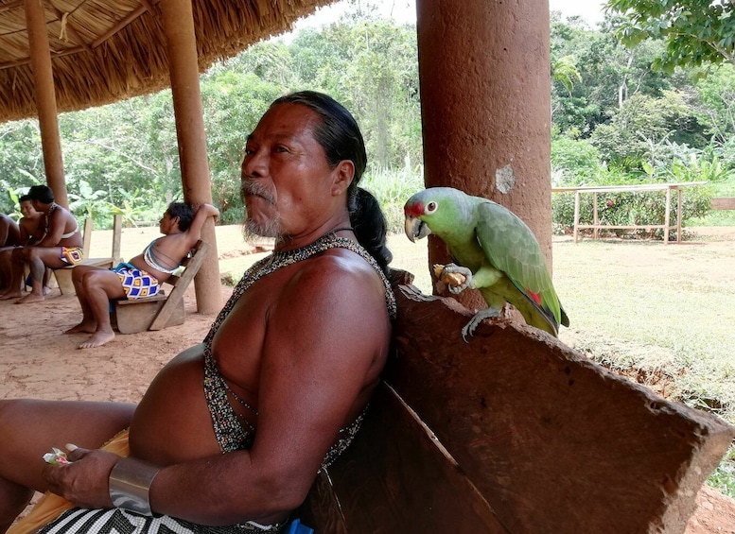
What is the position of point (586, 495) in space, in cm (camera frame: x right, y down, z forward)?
(28, 29, 66)

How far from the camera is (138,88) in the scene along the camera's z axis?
8.26 meters

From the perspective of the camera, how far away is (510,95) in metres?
1.51

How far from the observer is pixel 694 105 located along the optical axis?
60.9 ft

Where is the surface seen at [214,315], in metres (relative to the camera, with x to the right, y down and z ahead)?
(-1.66, 0.52, 5.58)

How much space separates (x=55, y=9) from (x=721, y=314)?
927 centimetres

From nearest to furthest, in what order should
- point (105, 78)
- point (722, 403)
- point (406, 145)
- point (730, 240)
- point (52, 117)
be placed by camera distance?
point (722, 403) < point (52, 117) < point (105, 78) < point (730, 240) < point (406, 145)

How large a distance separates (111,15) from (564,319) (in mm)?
7762

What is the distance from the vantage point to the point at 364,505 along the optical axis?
3.77ft

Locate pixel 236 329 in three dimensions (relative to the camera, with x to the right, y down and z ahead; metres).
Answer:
(-0.31, 0.15, 1.22)

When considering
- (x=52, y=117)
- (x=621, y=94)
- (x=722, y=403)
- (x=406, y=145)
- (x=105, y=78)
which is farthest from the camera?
(x=621, y=94)

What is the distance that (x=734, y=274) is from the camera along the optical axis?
7.16 m

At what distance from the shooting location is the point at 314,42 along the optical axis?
23188 mm

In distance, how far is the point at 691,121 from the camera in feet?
61.4

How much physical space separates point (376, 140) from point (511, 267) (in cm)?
1636

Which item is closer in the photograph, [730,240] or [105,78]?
[105,78]

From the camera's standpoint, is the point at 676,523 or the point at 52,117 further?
the point at 52,117

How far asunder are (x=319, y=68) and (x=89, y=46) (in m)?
12.1

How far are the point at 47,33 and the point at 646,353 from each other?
8.45 meters

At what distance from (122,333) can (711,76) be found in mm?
19289

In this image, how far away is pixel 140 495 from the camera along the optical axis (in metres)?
1.14

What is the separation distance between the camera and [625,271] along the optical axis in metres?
7.89

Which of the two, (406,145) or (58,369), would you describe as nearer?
(58,369)
